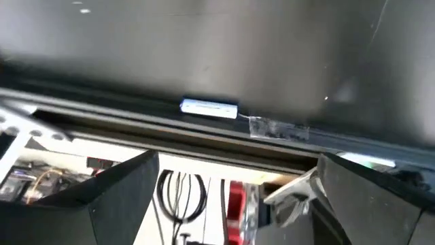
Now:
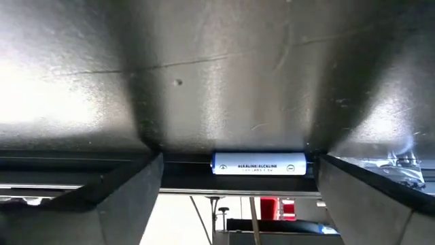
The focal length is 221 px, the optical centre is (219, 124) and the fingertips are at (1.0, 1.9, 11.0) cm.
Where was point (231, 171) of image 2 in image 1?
[191, 109]
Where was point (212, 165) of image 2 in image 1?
[181, 105]
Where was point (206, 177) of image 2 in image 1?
[176, 115]
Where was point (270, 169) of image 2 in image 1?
[215, 109]
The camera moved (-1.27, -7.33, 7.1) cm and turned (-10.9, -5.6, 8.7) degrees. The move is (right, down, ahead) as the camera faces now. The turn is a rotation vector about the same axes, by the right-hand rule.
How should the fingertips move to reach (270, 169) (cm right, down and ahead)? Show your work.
Match in image 1: (215, 109)
Lens distortion: small
Without the rotation = (215, 109) rotated by (10.9, 5.6, -8.7) degrees = (231, 65)
Parallax in y = 65 - 169 = -104 px
Pixels from centre = 65 - 124 = -59 px
Depth = (focal length · move down - pixels from centre · move ahead) / parallax = (221 · (-7.33) - (-59) · 7.1) / (-104) = (-1619.93 - (-418.9)) / (-104) = -1201.03 / (-104) = 11.5 cm
Right of the camera = (x - centre x) · depth / focal length = (270 - 219) · 11.5 / 221 = 2.7 cm
Down from the camera = (y - centre y) · depth / focal length = (169 - 124) · 11.5 / 221 = 2.3 cm
Offset = (right, down, depth) - fingertips = (2.7, 2.3, 11.5) - (1.0, 1.9, 11.0) = (1.7, 0.4, 0.5) cm
Is that point where the fingertips would close? yes
